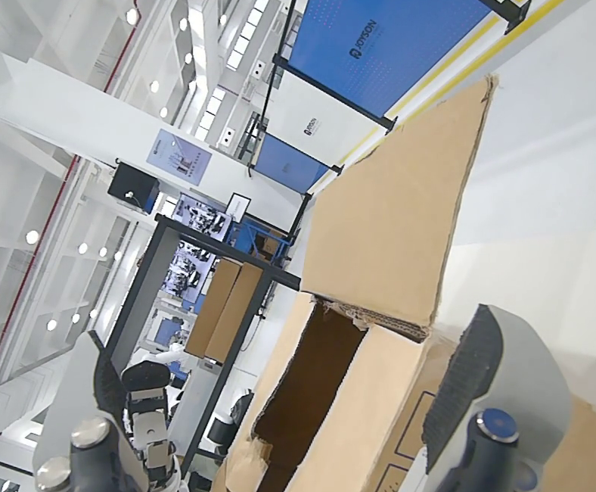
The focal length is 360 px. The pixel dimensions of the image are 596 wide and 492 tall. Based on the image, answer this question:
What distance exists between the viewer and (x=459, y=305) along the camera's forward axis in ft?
1.318

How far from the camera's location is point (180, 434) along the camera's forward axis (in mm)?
1049

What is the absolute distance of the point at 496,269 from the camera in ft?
1.214

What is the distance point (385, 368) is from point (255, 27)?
6.716m

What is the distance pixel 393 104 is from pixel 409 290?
2986mm

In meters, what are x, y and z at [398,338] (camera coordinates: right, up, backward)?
(0.052, -0.053, -0.194)

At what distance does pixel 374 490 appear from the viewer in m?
0.156

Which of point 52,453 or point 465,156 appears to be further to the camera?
point 465,156

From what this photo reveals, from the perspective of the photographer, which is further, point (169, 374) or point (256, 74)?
point (256, 74)

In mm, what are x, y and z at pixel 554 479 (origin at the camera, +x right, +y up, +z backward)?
(138, -125, -177)

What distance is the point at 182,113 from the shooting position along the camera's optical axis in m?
5.957

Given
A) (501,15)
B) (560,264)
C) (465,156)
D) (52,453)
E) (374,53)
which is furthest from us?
(374,53)

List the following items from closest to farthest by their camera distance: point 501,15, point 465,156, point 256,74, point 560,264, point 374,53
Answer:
1. point 465,156
2. point 560,264
3. point 501,15
4. point 374,53
5. point 256,74

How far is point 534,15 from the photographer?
178.9 cm

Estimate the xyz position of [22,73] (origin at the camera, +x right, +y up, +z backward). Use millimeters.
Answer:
(-2472, 1535, -3289)

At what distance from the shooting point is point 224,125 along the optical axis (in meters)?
5.964

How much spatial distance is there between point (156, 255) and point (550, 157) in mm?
1335

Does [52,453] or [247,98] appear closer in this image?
[52,453]

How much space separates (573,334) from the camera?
10.02 inches

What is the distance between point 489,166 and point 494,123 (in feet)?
0.925

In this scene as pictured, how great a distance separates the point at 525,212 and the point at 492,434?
54.93 inches

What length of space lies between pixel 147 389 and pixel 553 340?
1.444 ft

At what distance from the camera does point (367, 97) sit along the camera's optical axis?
2.941m
